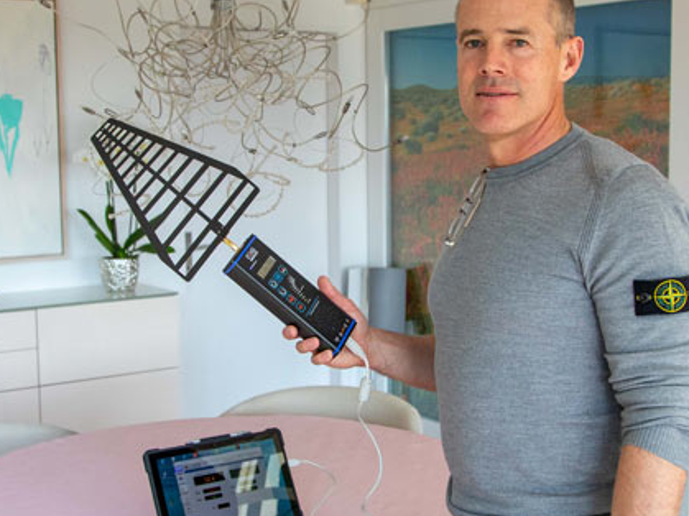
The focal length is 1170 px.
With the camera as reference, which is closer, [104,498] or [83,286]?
[104,498]

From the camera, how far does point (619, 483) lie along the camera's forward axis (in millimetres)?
1551

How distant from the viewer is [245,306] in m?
5.83

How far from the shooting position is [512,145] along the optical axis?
180 centimetres

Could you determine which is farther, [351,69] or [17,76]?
[351,69]

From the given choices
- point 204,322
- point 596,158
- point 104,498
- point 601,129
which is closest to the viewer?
point 596,158

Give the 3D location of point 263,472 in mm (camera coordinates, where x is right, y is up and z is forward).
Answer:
(-174, -462, 2491)

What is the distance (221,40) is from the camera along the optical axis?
3325 millimetres

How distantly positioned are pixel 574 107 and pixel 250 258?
302 centimetres

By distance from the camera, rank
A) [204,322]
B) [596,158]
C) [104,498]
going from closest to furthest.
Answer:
1. [596,158]
2. [104,498]
3. [204,322]

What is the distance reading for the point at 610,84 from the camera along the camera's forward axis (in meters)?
4.61

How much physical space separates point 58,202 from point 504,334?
378 centimetres

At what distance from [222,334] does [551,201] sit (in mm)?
4211

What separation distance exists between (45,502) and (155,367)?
89.1 inches

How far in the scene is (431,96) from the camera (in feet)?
18.5

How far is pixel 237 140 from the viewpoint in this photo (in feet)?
18.3

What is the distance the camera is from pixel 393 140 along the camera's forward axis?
19.4ft

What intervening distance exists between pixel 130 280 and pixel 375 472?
235cm

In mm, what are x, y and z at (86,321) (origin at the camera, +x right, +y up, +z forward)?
(-1066, -262, 4803)

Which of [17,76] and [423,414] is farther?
[423,414]

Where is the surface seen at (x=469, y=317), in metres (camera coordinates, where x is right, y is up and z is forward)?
(0.18, -0.09, 1.73)

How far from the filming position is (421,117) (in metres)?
5.72

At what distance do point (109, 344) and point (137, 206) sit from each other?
3021 mm
